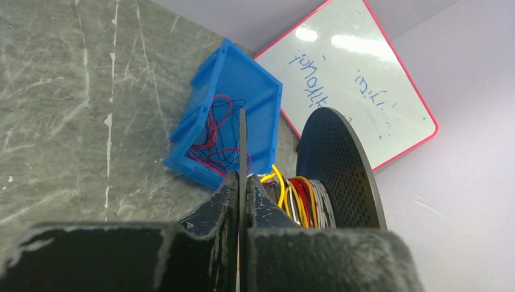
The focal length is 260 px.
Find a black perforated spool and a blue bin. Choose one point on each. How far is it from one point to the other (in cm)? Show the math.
Black perforated spool: at (331, 159), depth ~ 18.1 cm
Blue bin: at (229, 75), depth ~ 52.6 cm
Gap in the image plane ~ 18.5 cm
Depth gap = 52.6 - 18.1 = 34.5 cm
Total distance = sqrt(gap in the image plane**2 + depth gap**2) = sqrt(18.5**2 + 34.5**2) = 39.1 cm
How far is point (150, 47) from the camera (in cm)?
49.1
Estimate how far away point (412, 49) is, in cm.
71.5
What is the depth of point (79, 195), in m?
0.338
